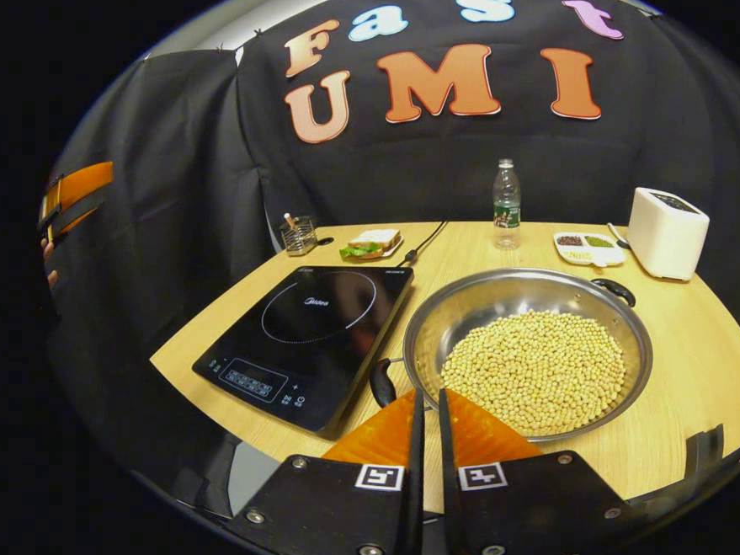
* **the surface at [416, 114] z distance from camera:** 0.66 meters
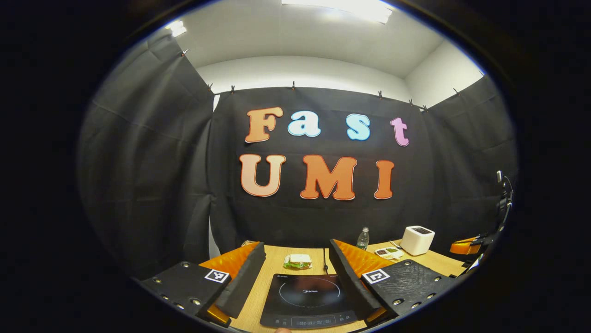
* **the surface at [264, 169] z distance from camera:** 0.98 meters
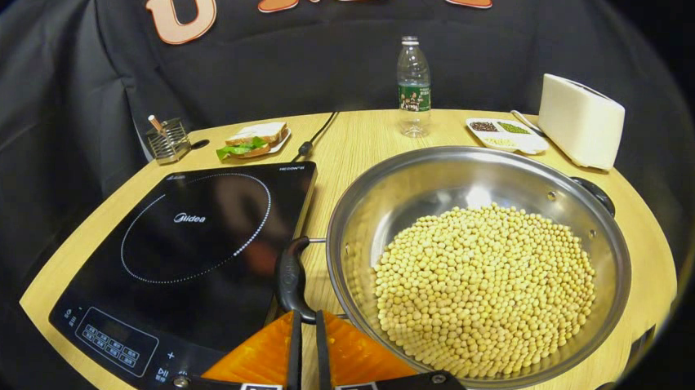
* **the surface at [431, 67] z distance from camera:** 0.61 meters
